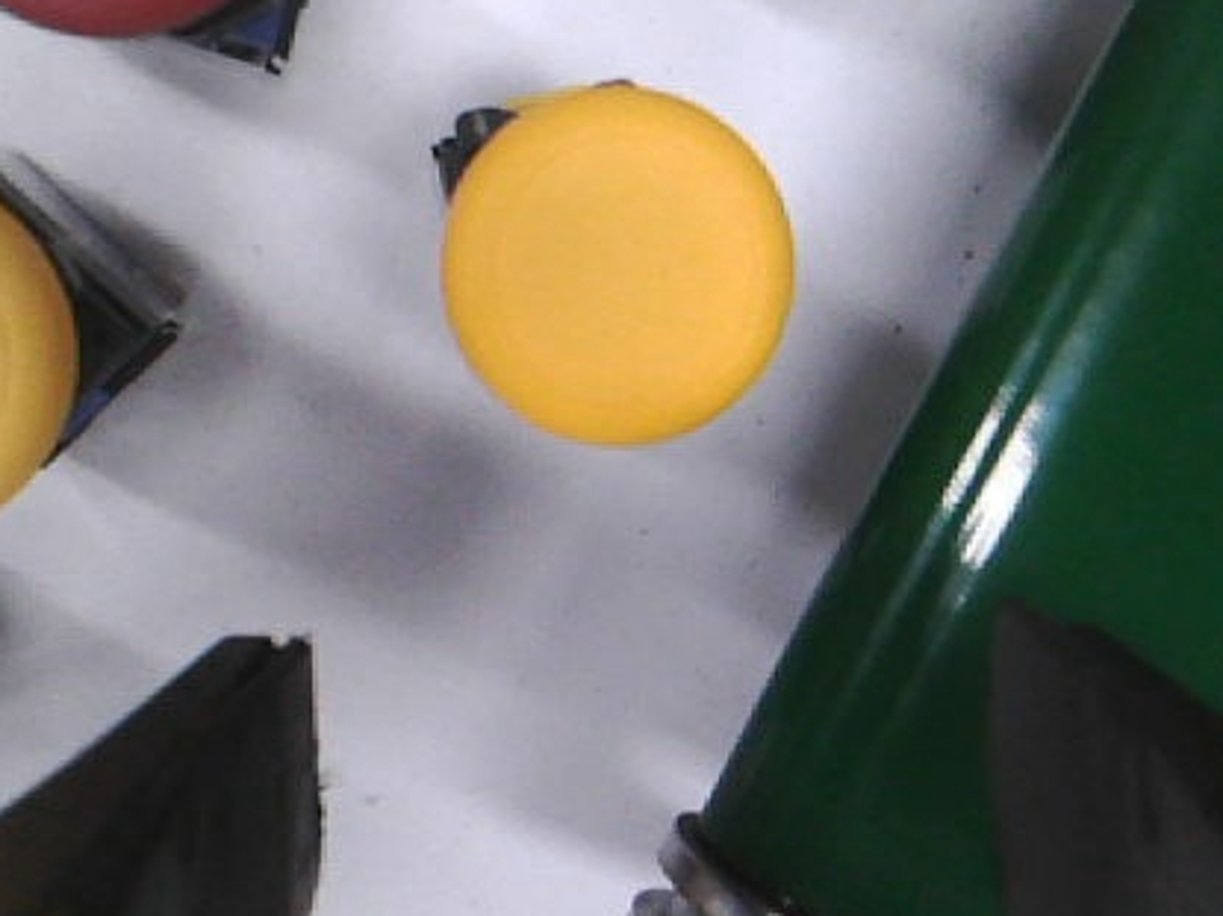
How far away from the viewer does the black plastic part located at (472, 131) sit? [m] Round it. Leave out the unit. 0.19
